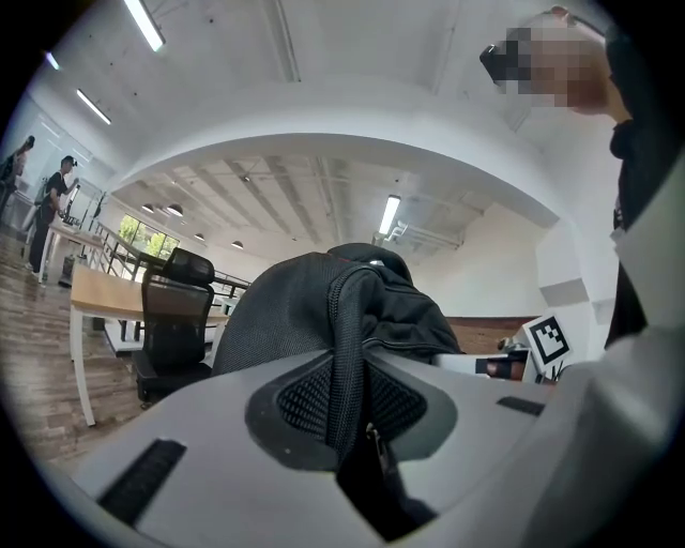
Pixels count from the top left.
Question: Of pixel (239, 164) and pixel (289, 149), which has the smaller depth? Answer in a sentence.
Answer: Looking at pixel (239, 164) and pixel (289, 149), what sits nearer the lens is pixel (289, 149).

Question: Tell me how far into the scene pixel (444, 256) sits, measured from the camera. Use feet. Answer in a sentence.
Answer: Pixel (444, 256) is at a depth of 11.0 feet.

Question: What's the depth of pixel (314, 196) in this frame, in feet? Answer in a sentence.
Answer: The distance between the lens and pixel (314, 196) is 13.4 feet.

Question: What's the z-distance of pixel (448, 282) from the camera, in feet? Answer in a sentence.
Answer: From where the picture was taken, pixel (448, 282) is about 9.6 feet away.

